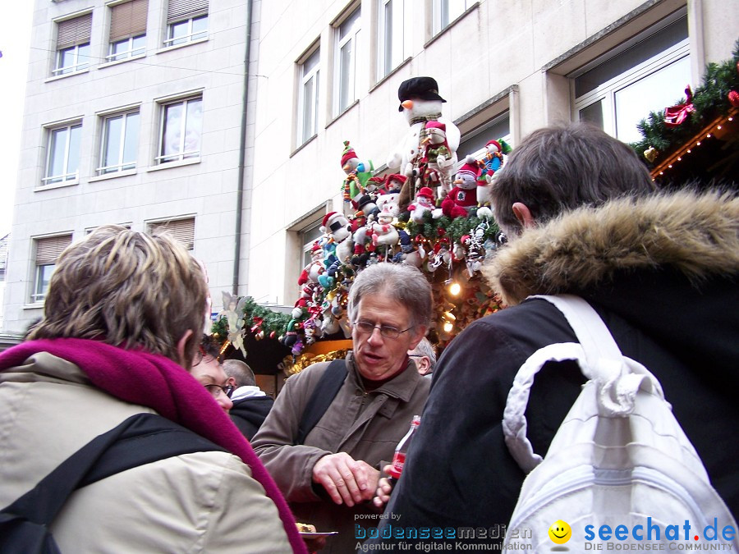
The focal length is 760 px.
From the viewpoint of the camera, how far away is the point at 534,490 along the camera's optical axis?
3.75 feet

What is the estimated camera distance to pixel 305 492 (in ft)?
7.95

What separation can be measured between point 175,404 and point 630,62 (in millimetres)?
6044

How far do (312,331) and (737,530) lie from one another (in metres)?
6.51

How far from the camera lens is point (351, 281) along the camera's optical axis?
6438 millimetres

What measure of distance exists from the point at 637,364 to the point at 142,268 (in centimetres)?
106

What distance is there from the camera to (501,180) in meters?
1.71

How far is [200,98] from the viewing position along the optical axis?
1744 centimetres

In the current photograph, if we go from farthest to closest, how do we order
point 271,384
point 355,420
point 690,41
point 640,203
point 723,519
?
point 271,384 → point 690,41 → point 355,420 → point 640,203 → point 723,519

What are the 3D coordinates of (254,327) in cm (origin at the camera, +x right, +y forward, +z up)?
(-131, 868, -57)

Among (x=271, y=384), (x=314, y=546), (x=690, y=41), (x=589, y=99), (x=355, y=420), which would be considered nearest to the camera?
(x=314, y=546)

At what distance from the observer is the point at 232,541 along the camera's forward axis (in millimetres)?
1428

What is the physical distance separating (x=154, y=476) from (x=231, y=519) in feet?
0.55

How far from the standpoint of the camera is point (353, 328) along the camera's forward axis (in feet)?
9.73

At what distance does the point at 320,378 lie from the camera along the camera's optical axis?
282cm

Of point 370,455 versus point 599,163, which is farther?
point 370,455

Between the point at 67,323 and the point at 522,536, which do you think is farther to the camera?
the point at 67,323

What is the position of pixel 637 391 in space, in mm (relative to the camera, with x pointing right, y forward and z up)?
(411, 1165, -175)

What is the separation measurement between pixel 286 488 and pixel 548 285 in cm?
136

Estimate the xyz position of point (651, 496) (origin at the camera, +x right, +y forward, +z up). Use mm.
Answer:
(394, 1062, -307)

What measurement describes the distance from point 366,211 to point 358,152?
16.5 ft

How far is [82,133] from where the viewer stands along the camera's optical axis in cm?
1898

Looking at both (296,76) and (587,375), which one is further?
(296,76)
